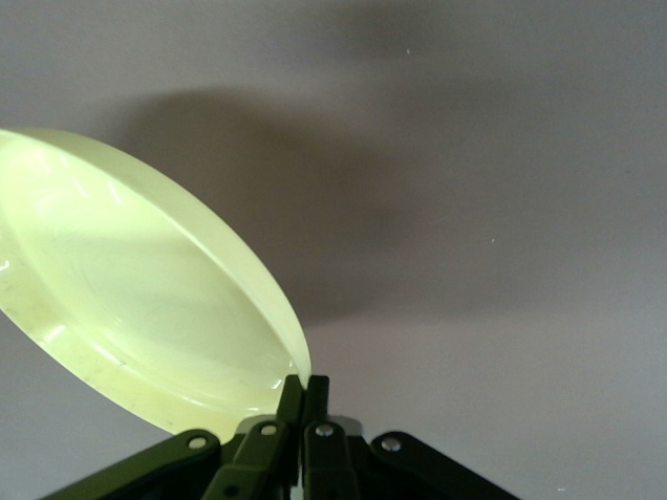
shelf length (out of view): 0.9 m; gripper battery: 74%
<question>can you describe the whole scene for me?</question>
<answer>a black gripper at the bottom of the view is pinching the rim of a pale yellow-green round dish, which is tilted and cut off by the left edge. behind it is a plain grey surface with a few tiny specks and soft dark shadows. nothing else is really in view.</answer>
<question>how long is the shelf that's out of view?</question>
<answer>the shelf is 0.9 m long.</answer>
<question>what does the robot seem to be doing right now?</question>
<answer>it seems to be holding a dish up by its rim over a plain surface.</answer>
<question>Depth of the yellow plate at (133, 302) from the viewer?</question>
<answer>approximately 0.178 m</answer>
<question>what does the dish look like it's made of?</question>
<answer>shiny plastic, by the look of it</answer>
